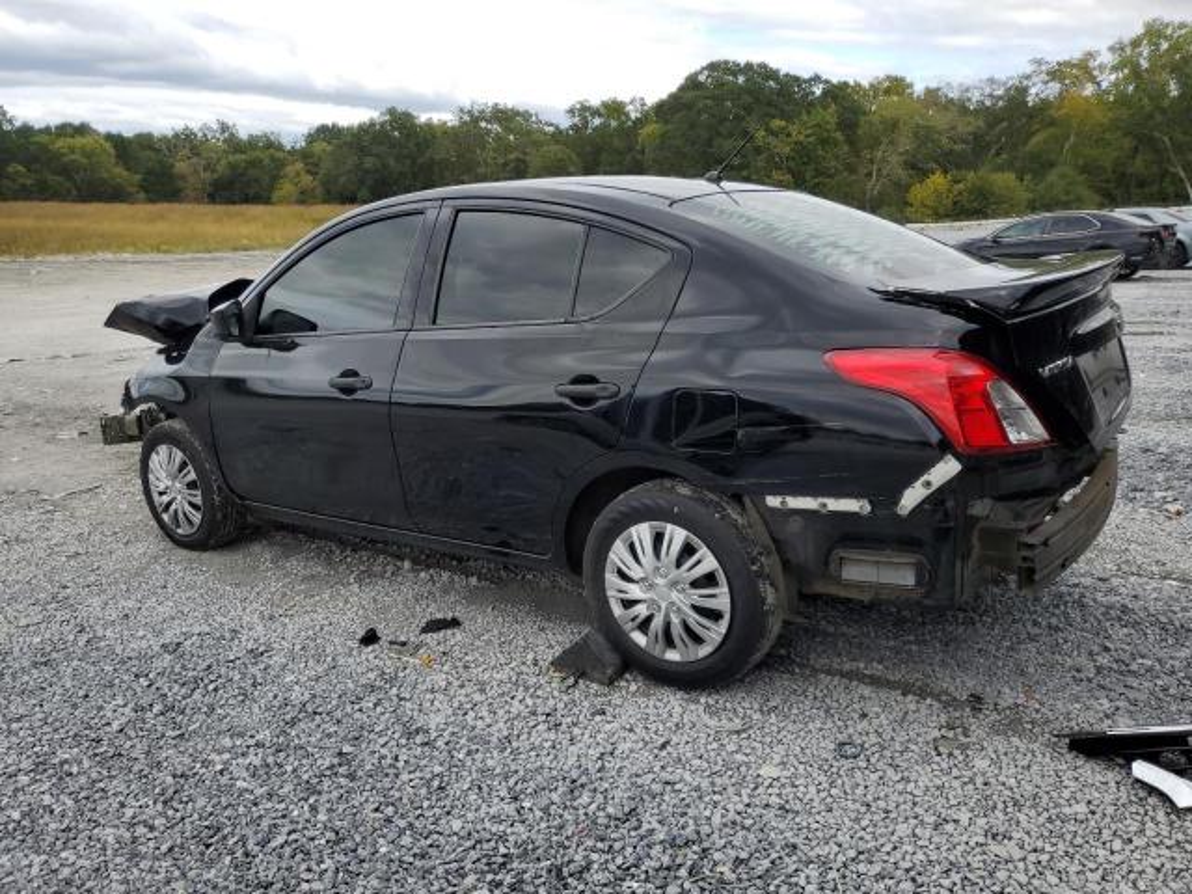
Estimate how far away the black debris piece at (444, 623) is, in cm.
432.2
